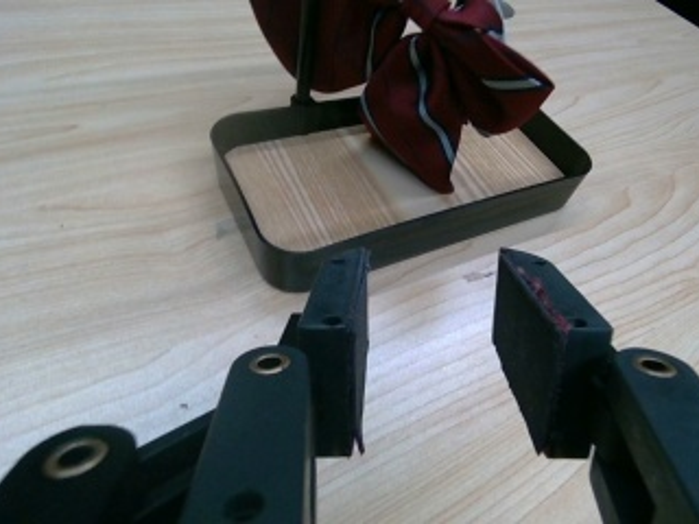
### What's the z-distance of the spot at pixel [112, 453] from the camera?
0.057 m.

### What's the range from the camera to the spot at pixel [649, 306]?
0.243 m.

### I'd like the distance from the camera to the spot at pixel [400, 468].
0.179 m.

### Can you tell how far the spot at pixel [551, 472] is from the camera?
0.183 m.

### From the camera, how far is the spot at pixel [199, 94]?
0.302 m.

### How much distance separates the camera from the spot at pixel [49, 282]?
0.210 m.

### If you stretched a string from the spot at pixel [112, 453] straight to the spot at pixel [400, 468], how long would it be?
0.143 m.

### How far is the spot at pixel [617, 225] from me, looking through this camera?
0.279 m.

